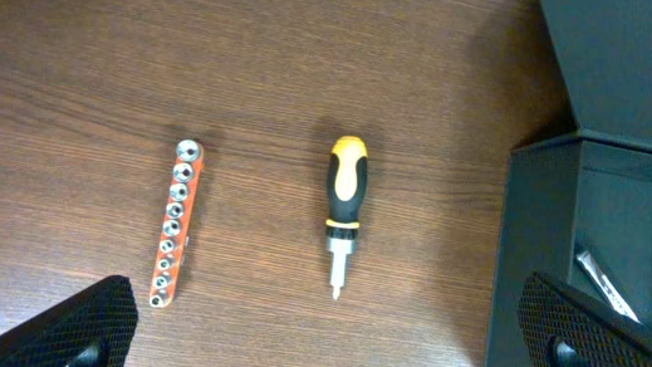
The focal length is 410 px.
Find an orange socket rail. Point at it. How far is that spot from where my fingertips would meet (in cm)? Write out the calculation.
Where the fingertips would meet: at (326, 296), depth ≈ 9.5 cm
Orange socket rail: at (187, 169), depth ≈ 29.5 cm
Forward = object depth - fingertip depth = 29.5 - 9.5 = 20.0 cm
Right of the fingertips ≈ -10.2 cm
Down from the fingertips ≈ -2.1 cm
Straight-line distance = √(forward² + right² + down²) = √(20.0² + (-10.2)² + (-2.1)²) = 22.5 cm
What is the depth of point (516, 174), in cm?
32.3
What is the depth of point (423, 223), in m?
0.323
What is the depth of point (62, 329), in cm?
7.0
